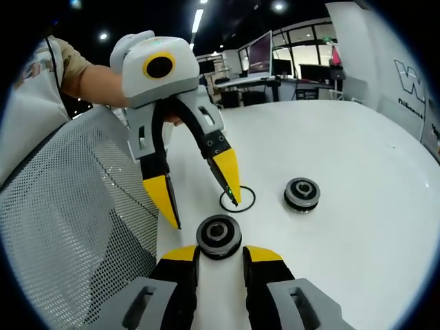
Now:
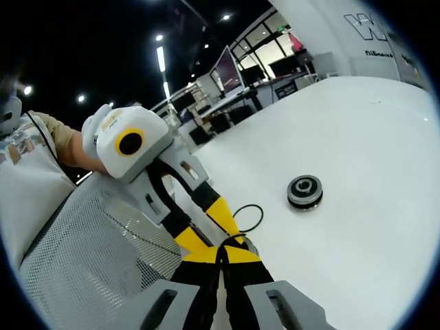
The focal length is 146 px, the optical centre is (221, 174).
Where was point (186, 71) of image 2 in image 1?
[219, 39]
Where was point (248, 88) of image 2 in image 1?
[274, 77]
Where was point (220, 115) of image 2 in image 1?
[233, 92]
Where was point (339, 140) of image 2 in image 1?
[346, 161]
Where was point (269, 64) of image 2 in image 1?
[300, 65]
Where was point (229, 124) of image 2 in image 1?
[238, 103]
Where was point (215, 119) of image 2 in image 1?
[227, 94]
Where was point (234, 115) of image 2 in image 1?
[246, 97]
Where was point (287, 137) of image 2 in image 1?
[298, 136]
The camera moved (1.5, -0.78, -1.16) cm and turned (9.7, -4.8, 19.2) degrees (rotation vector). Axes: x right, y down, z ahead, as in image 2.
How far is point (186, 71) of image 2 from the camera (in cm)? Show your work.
Match in image 1: (219, 39)
Lens distortion: too large to triangulate
Depth: about 331.5 cm
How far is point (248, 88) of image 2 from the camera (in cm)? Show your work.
Match in image 1: (274, 77)
Lens distortion: too large to triangulate
Depth: about 56.7 cm
